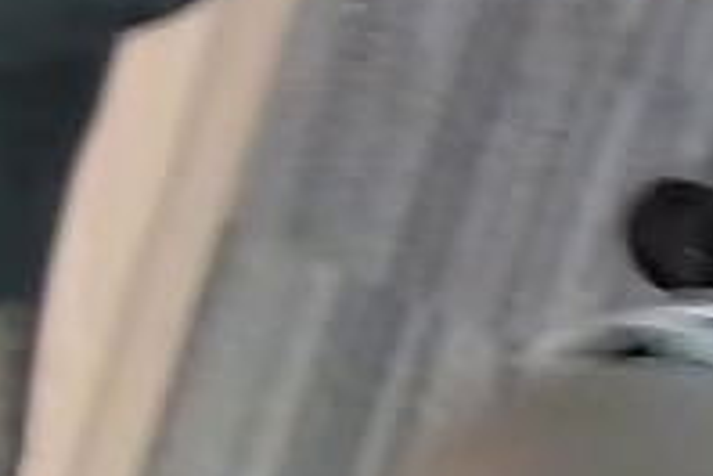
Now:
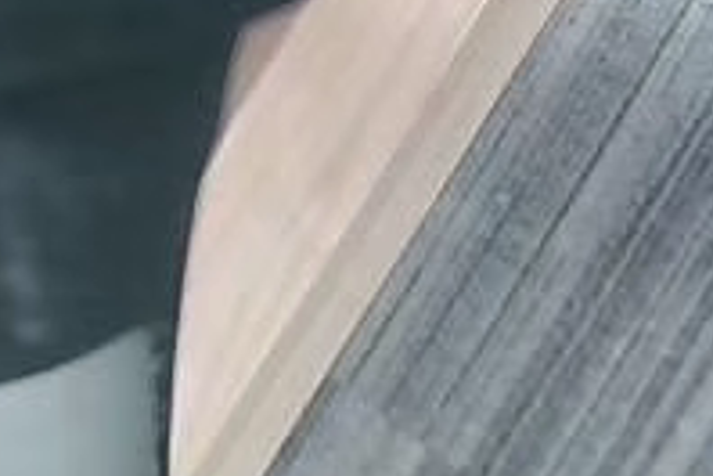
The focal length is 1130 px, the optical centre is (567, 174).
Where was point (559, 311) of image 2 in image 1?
[445, 111]
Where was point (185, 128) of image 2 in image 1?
on the gripper
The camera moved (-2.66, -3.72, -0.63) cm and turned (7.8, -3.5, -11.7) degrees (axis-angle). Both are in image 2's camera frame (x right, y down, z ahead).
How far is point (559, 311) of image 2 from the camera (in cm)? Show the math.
Match in image 1: (445, 111)
Lens distortion: small
With the camera's turn undone = (445, 111) rotated by (-7.8, 3.5, 11.7) degrees = (514, 248)
Disparity in y = 248 - 311 = -63 px
Pixels from centre = 248 - 174 = 74 px
Depth = (focal length · move down - pixels from centre · move ahead) / disparity = (1130 · (-3.72) - 74 · (-0.63)) / (-63) = (-4203.6 - (-46.62)) / (-63) = -4156.98 / (-63) = 66.0 cm
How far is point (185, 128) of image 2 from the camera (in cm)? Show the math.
Match in image 1: it moves with the camera, so can't triangulate
Estimated depth ≈ 6.3 cm
